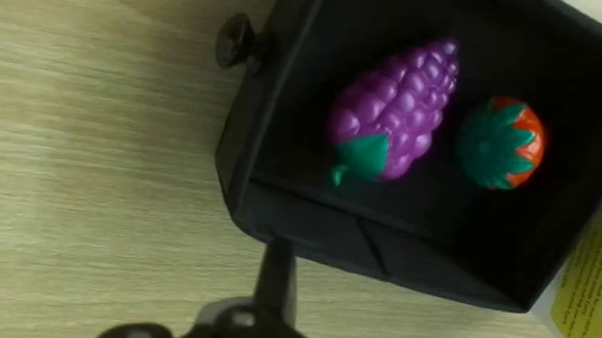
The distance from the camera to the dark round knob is 23.5 cm.
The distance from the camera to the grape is 26.6 cm.
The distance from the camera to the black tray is 28.5 cm.
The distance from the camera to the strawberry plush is 28.6 cm.
